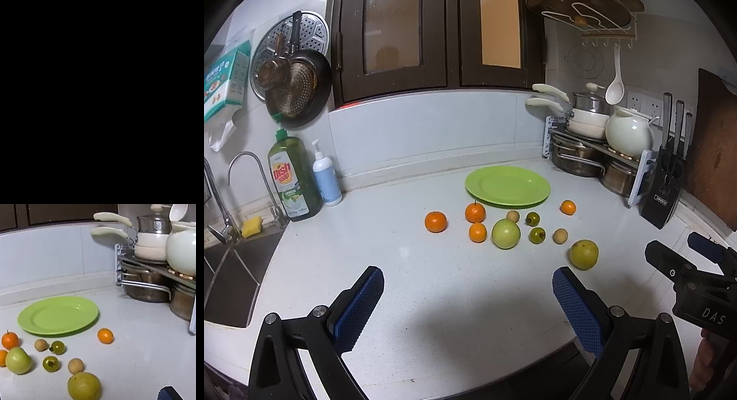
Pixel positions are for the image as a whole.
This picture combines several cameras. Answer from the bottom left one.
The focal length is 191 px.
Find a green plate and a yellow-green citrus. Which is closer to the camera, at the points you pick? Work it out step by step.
Green plate: at (58, 315), depth ≈ 53.0 cm
Yellow-green citrus: at (84, 388), depth ≈ 25.4 cm
Compare the depths: 25.4 < 53.0
Closer to the camera: yellow-green citrus
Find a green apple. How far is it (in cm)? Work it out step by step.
Pixel: (18, 360)
Edges: (8, 351), (28, 371)
Span in pixels = √((28 − 8)² + (371 − 351)²) = 28 px
Physical span ≈ 5.1 cm
Distance = focal length × physical span ÷ span in pixels = 191 × 5.1 ÷ 28 = 34.8 cm
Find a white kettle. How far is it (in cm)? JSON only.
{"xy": [191, 250], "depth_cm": 34.1}
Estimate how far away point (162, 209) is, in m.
0.47
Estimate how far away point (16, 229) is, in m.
0.59
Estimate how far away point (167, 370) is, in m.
0.32
